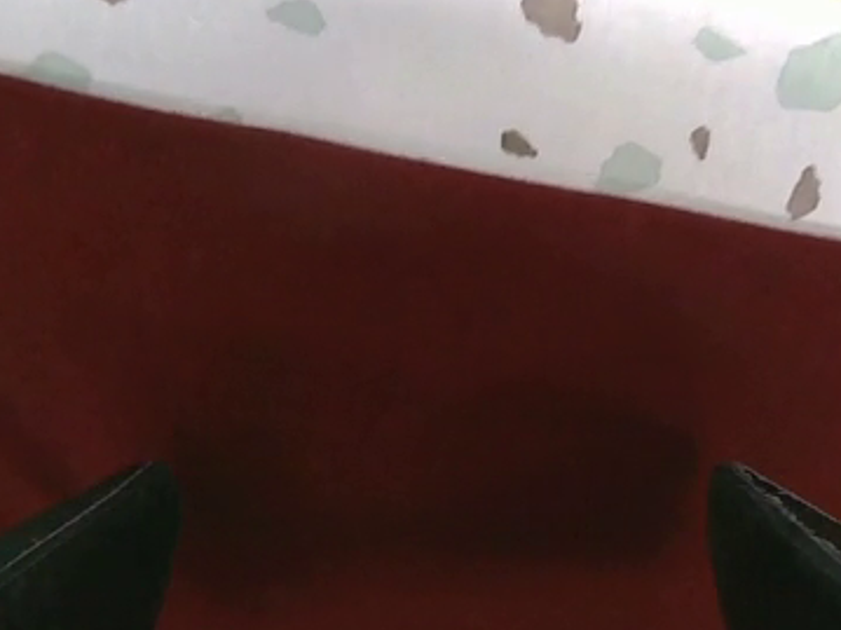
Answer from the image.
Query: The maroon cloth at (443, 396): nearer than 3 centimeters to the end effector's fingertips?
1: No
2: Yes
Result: 2
